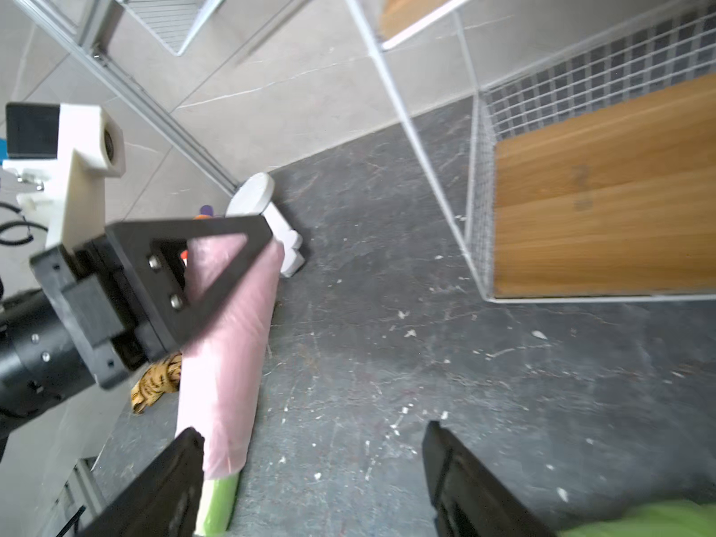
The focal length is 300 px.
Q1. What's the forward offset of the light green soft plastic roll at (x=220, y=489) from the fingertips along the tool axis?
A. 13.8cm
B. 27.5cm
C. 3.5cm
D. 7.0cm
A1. A. 13.8cm

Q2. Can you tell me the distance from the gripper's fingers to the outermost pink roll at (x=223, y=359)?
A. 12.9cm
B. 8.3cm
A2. B. 8.3cm

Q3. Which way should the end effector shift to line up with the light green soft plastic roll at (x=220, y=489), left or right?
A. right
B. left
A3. B. left

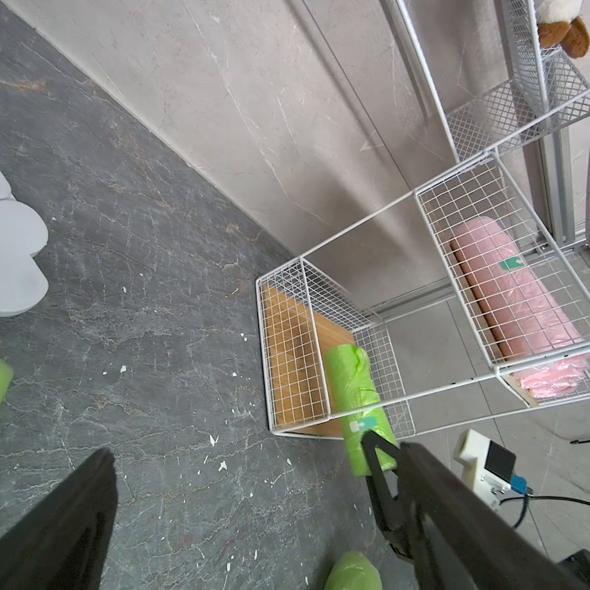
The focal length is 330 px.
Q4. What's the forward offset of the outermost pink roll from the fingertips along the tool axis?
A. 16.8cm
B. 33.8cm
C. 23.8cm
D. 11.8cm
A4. A. 16.8cm

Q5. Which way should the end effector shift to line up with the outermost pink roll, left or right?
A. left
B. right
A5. B. right

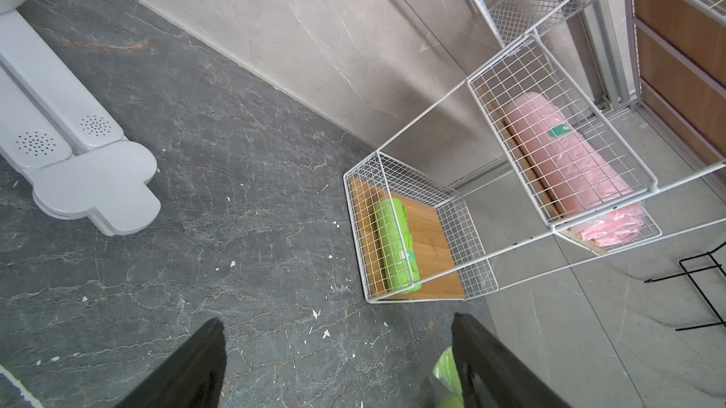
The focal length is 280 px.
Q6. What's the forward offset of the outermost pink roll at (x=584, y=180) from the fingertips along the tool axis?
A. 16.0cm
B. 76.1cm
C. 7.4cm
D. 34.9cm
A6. A. 16.0cm

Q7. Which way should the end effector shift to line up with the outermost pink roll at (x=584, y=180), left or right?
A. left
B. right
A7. B. right

